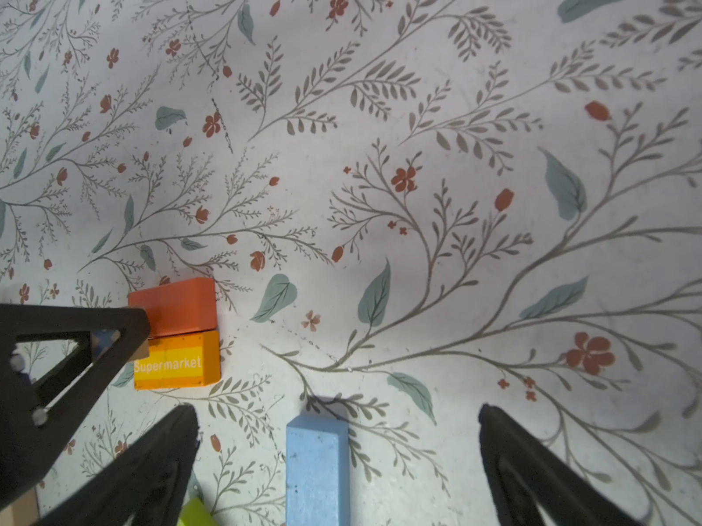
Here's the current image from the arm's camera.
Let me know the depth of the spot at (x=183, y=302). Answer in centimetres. 17.5 cm.
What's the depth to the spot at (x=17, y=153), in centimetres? 28.2 cm.
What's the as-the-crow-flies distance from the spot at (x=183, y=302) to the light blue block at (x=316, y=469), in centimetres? 11.5 cm.
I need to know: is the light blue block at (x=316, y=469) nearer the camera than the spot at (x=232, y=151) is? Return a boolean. True
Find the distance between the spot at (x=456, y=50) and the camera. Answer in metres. 0.153 m.
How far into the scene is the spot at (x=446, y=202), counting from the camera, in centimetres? 14.7 cm.
